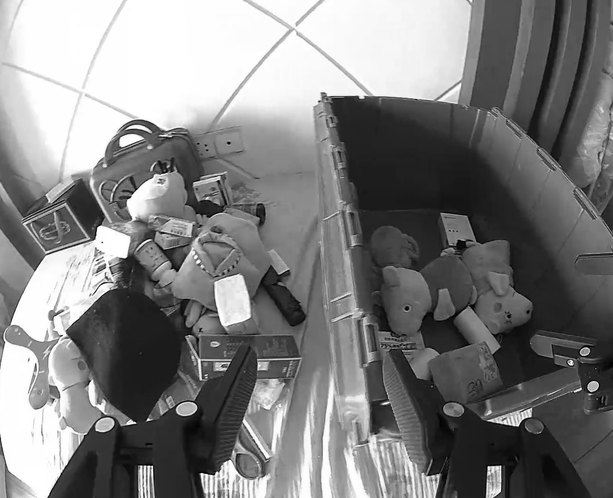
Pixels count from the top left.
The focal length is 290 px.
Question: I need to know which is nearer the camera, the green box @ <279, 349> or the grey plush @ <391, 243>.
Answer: The green box

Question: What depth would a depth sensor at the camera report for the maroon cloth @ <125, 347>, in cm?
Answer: 37.8cm

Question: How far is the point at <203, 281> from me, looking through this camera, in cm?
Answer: 48.3cm

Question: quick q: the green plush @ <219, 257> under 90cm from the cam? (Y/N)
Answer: Y

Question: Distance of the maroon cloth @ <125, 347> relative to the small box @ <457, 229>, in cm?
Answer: 67.4cm

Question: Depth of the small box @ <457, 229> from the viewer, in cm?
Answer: 56.1cm

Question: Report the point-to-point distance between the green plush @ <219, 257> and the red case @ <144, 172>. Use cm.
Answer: 32.8cm

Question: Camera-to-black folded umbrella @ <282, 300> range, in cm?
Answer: 54.8cm

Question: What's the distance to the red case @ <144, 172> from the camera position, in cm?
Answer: 61.0cm

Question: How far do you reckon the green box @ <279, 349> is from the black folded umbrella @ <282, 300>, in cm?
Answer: 12.6cm

